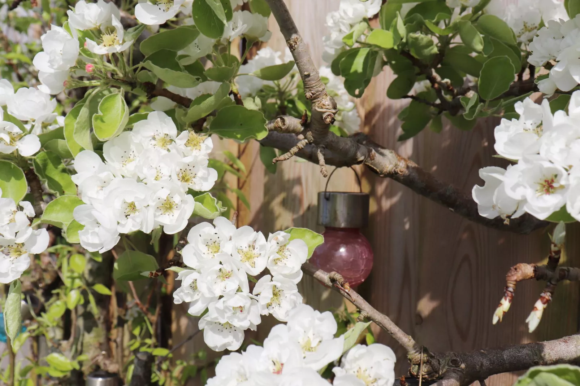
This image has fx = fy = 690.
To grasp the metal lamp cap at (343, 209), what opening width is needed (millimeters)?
58 millimeters

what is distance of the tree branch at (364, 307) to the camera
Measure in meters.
0.558 meters

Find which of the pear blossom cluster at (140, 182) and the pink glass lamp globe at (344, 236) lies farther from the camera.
The pink glass lamp globe

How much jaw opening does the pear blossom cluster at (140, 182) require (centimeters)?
9.0 centimeters

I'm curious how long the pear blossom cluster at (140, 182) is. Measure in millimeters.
128 millimeters

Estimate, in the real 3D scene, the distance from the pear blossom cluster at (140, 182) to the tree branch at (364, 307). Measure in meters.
0.208 meters

